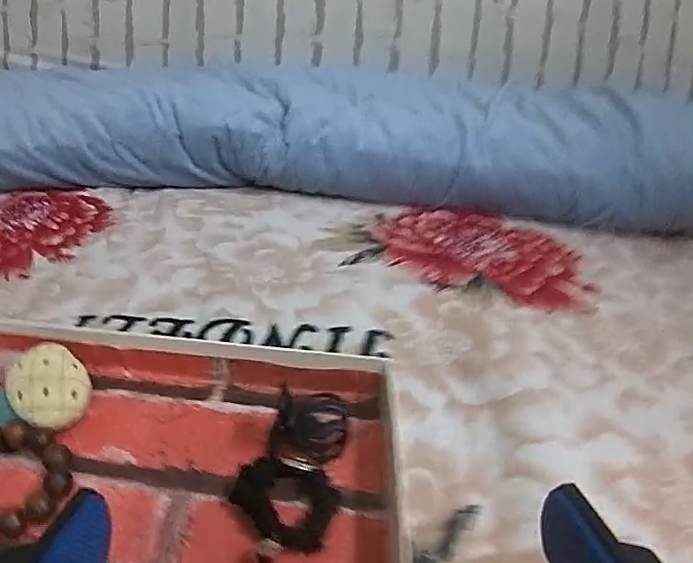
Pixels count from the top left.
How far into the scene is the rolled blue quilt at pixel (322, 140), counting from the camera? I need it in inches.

28.4 in

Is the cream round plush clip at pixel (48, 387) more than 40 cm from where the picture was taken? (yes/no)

no

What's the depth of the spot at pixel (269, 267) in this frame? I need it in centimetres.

54.6 cm

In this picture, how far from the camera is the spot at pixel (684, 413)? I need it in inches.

15.2 in

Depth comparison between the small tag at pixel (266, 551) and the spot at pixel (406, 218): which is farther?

the spot at pixel (406, 218)

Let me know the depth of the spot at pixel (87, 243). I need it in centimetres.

58.2 cm

